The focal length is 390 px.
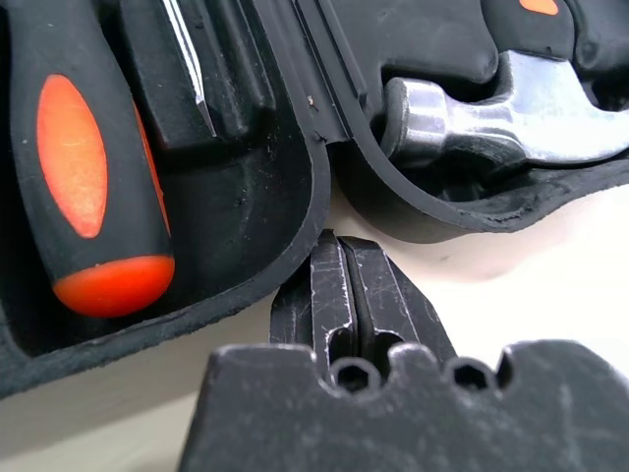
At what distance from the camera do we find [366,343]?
0.208 ft

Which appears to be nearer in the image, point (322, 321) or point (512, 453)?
point (512, 453)

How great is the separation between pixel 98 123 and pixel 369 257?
5.9 cm

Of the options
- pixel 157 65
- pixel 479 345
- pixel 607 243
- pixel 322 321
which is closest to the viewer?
pixel 322 321

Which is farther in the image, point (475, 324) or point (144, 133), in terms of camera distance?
point (475, 324)

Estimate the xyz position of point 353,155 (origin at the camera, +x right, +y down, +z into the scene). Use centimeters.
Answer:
(1.0, -1.8, 9.1)

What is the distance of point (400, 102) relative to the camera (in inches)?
3.79

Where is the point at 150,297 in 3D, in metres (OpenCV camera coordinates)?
(-0.029, 0.012, 0.071)

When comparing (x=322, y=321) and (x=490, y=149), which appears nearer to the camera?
(x=322, y=321)

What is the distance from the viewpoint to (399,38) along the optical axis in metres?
0.10

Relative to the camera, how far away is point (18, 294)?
68mm

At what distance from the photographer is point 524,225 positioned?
92mm

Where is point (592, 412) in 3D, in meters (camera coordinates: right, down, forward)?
(0.032, 0.020, 0.043)

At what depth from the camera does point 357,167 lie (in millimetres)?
92

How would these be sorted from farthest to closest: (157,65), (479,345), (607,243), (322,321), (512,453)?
(607,243)
(479,345)
(157,65)
(322,321)
(512,453)

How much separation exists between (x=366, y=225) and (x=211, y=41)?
6.3cm

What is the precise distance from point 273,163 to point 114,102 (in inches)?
1.43

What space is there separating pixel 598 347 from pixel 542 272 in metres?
0.03

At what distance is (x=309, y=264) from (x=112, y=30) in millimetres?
68

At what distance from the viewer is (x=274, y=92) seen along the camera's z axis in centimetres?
8.9

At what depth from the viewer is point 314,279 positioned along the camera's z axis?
0.07 meters

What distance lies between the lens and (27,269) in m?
0.07
